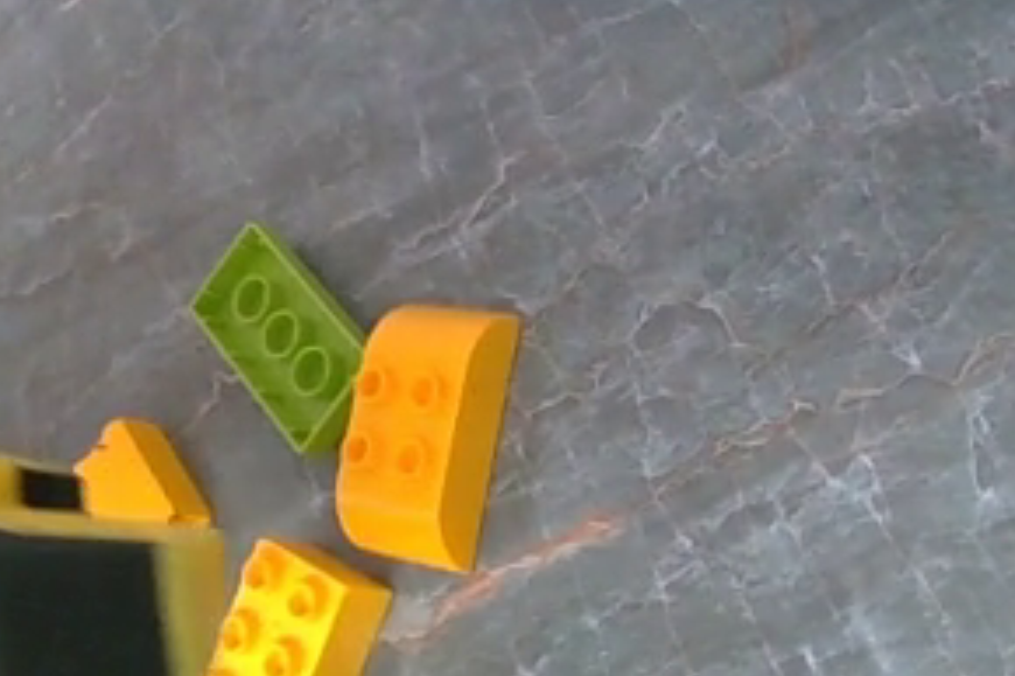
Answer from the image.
Suppose two copies of the green lego located at (x=278, y=327) slid sideways at the same speed in opposite directions. Which way, left or right, is the one that exits the photo last going? right
Which way, left or right, should you tell someone standing behind the camera and facing the same way to turn so the green lego located at (x=278, y=327) is straight ahead? left
